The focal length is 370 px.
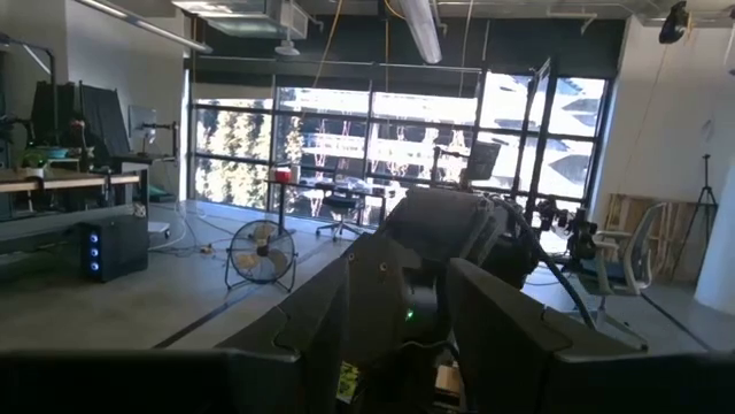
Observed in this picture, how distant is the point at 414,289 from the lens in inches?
8.73

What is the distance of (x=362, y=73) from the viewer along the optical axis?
182.70 inches

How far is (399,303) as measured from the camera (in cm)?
21.1

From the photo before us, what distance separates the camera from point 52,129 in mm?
3241

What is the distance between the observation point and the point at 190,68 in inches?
203.11

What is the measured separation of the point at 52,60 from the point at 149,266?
2.275 meters

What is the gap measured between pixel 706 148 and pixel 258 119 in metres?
5.120

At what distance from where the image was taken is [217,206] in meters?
5.216

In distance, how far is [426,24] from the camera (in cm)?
367.0

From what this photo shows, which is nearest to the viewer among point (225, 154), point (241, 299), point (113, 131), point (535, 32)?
point (241, 299)

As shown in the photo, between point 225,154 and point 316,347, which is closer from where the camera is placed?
point 316,347

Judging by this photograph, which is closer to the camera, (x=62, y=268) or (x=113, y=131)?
(x=62, y=268)

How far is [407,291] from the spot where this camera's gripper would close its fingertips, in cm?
10.9

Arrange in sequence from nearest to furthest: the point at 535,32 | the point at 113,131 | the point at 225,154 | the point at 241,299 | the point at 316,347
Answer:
the point at 316,347 → the point at 241,299 → the point at 113,131 → the point at 535,32 → the point at 225,154

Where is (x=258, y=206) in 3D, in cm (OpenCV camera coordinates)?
(-153.0, -5.6, 513.4)

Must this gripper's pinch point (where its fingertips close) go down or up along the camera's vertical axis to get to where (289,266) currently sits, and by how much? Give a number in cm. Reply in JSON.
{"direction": "down", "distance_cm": 47.4}

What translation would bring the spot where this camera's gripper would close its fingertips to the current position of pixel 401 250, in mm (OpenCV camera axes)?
(9, 5, 118)

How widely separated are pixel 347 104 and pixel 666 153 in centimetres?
357.9

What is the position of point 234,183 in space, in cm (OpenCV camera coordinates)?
(-188.3, -37.7, 518.2)

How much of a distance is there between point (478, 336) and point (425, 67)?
15.594 feet

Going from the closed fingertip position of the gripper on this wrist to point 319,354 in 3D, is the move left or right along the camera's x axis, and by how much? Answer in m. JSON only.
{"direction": "left", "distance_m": 0.019}

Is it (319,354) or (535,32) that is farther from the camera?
(535,32)

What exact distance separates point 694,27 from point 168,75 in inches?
238.22

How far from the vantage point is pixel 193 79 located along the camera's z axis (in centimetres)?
518.3

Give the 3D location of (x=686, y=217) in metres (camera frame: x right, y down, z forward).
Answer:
(3.320, 0.078, 3.858)

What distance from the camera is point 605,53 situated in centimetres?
401.2

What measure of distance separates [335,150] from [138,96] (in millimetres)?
2568
